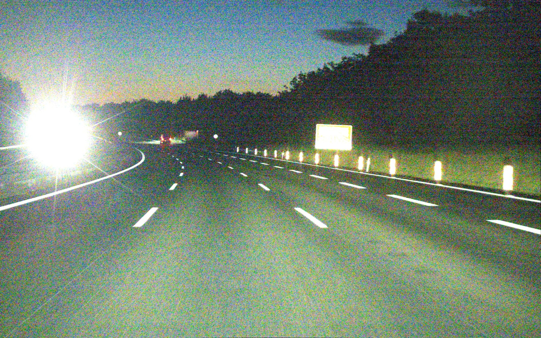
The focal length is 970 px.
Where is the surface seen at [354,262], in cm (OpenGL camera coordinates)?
(118, -133, -1332)

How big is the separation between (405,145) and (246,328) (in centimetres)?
6548

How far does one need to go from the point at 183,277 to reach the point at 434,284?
3009 mm

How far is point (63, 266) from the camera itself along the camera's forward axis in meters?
12.7

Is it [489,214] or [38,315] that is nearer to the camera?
[38,315]

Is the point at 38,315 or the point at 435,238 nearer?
the point at 38,315

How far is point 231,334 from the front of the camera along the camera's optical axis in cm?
808

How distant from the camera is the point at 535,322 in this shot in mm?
8715

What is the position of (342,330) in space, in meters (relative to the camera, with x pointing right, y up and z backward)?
(0.63, -1.40, -8.24)

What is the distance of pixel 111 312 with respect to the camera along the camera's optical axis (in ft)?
30.0

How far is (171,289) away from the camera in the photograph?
10637 mm

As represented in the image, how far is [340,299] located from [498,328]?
80.9 inches

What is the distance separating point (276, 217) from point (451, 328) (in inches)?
536

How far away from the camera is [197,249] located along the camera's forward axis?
1491 cm

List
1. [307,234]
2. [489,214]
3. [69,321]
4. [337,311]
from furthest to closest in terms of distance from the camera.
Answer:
[489,214] → [307,234] → [337,311] → [69,321]

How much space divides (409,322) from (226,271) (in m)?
3.95

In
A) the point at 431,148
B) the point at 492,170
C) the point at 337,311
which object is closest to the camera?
the point at 337,311

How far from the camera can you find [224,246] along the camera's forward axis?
15467 mm

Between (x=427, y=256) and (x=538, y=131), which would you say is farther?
(x=538, y=131)

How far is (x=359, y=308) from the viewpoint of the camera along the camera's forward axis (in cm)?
938

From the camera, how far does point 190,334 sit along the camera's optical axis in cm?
804

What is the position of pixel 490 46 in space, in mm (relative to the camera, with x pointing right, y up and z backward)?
(13781, 7325, -59994)

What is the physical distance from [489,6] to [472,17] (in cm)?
914
